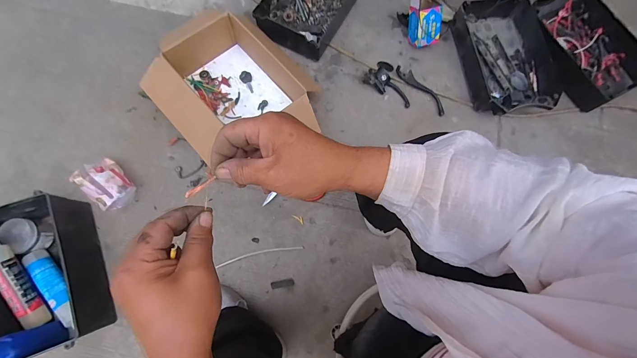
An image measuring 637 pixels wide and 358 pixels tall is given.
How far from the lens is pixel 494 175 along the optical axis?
0.848 ft

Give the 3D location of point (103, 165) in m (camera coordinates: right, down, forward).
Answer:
(-0.561, -0.035, 0.775)

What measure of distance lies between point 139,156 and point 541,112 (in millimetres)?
1178

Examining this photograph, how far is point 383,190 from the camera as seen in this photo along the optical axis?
26.1 centimetres

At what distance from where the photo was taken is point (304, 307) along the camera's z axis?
74.5 cm

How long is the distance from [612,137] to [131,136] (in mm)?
1428

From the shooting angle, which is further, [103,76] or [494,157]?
[103,76]

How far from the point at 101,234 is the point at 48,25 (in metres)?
0.693

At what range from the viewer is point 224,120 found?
0.833 m

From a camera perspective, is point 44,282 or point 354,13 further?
point 354,13

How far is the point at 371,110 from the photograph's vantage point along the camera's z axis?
887 millimetres

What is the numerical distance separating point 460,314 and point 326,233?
51.6 centimetres

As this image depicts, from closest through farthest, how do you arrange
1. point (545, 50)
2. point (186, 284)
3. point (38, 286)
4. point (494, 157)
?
point (186, 284) → point (494, 157) → point (38, 286) → point (545, 50)

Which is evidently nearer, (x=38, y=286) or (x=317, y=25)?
(x=38, y=286)

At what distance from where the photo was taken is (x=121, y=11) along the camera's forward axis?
3.061 ft

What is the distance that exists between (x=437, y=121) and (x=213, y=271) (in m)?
0.805

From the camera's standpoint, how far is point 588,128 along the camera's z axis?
0.889 m

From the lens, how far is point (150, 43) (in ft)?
3.008

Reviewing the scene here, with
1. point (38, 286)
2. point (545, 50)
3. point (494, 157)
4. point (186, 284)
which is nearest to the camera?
point (186, 284)

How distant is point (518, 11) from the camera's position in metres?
0.922

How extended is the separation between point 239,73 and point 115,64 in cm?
38.2

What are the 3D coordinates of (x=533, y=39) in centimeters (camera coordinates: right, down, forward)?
(65.7, -42.4, 90.6)

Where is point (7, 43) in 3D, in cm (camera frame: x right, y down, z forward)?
(-95.1, -41.3, 90.8)
